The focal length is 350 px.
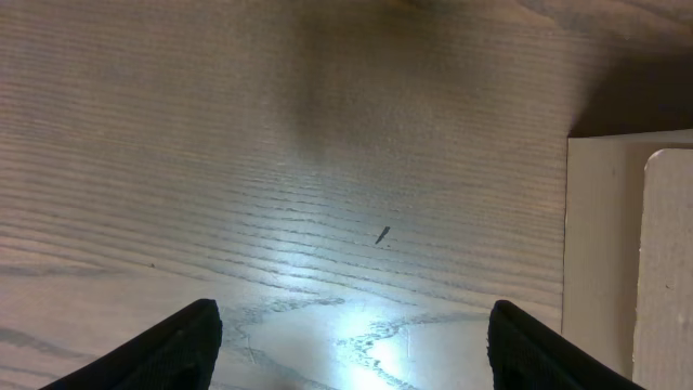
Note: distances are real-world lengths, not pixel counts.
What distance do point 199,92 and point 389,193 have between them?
5.05 inches

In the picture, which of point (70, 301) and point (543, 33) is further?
point (70, 301)

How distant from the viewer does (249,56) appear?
0.668ft

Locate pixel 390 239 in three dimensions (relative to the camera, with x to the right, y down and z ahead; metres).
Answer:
(0.026, 0.028, 0.224)

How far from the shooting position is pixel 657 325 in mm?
150

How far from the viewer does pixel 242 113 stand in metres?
0.209

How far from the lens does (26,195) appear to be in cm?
21.5

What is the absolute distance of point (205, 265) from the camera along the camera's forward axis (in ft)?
0.738

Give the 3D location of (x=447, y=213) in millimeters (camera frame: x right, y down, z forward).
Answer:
(62, 11, 221)

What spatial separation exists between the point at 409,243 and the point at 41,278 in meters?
0.239

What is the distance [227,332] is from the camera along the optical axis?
23.3 cm

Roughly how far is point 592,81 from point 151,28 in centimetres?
26.1

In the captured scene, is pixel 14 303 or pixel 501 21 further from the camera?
pixel 14 303

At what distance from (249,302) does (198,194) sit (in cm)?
7.7

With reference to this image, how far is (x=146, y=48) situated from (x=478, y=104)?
19.7 centimetres

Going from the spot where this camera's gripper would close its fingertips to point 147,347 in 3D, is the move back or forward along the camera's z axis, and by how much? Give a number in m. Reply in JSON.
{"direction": "back", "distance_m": 0.029}

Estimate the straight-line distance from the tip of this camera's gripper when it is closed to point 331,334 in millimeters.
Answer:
151

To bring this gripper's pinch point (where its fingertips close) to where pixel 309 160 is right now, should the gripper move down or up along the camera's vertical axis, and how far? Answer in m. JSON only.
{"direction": "up", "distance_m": 0.055}

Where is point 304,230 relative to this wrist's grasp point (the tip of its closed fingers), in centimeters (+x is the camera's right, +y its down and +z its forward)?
(-2.7, -1.2, 12.6)

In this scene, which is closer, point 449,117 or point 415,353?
point 449,117

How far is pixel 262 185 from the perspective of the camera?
0.216 meters

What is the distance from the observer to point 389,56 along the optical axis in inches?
8.05

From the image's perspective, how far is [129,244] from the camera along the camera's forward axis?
0.222m

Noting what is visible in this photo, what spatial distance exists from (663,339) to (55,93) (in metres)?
0.336

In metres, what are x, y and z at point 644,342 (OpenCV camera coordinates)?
(0.131, 0.065, 0.154)
